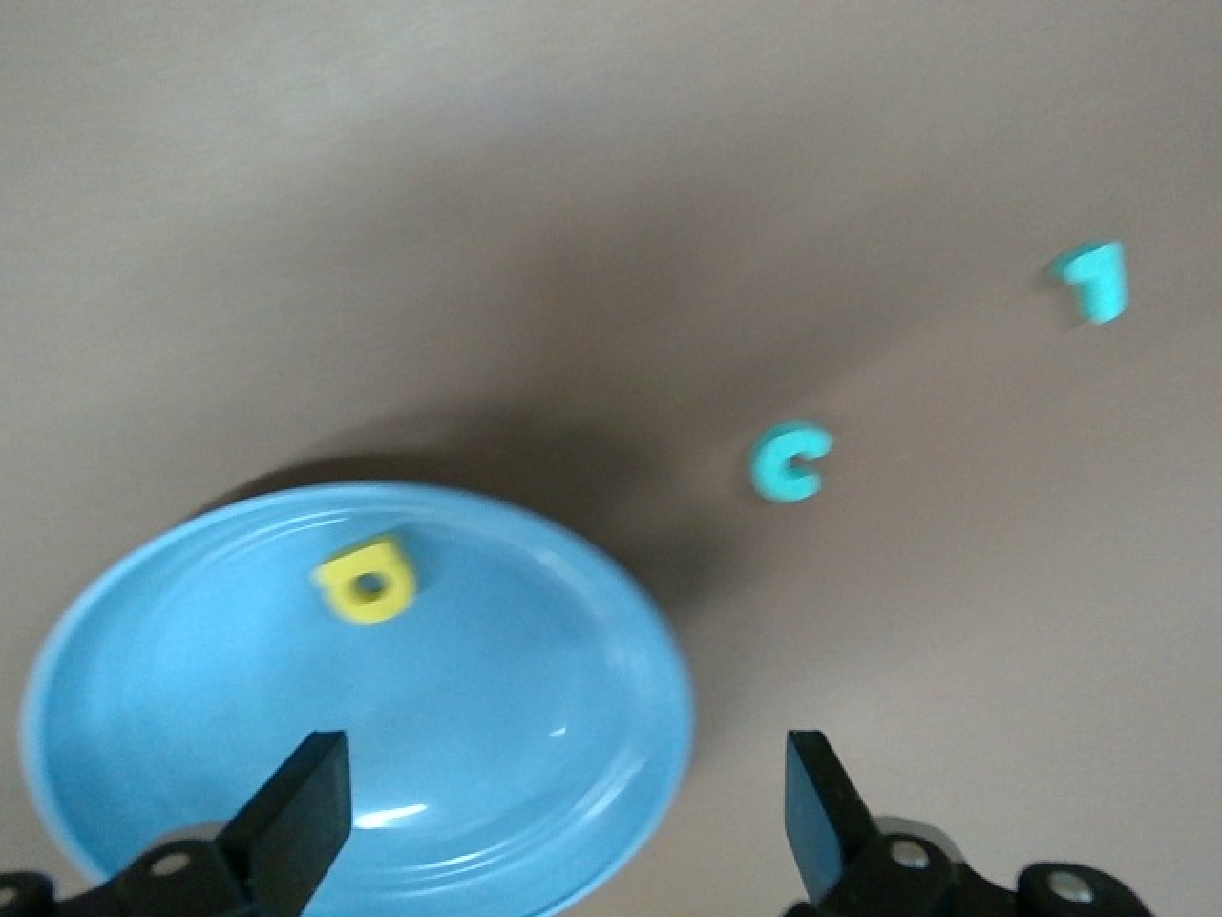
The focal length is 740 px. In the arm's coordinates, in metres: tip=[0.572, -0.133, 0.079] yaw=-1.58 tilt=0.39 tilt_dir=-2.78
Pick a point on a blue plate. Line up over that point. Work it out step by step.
Blue plate: at (516, 711)
Spot straight below the gripper: (547, 570)
Offset right in the picture ≈ -0.013 m
Offset up in the picture ≈ -0.061 m
Picture right, in the arm's axes = (cos(yaw), sin(yaw)) = (cos(-1.58), sin(-1.58)) = (-0.009, -1.000)
Picture up, in the arm's axes = (-sin(yaw), cos(yaw)) = (1.000, -0.009)
Move = offset right × picture right + offset up × picture up = -0.013 × (-0.009, -1.000) + (-0.061) × (1.000, -0.009) = (-0.061, 0.014) m
Target = tip + move = (0.572, -0.133) + (-0.061, 0.014) = (0.511, -0.119) m
Distance to move = √((-0.061)² + 0.014²) = 0.063 m
Lined up before moving (within 0.02 m)? 0.063 ≥ 0.02, so no
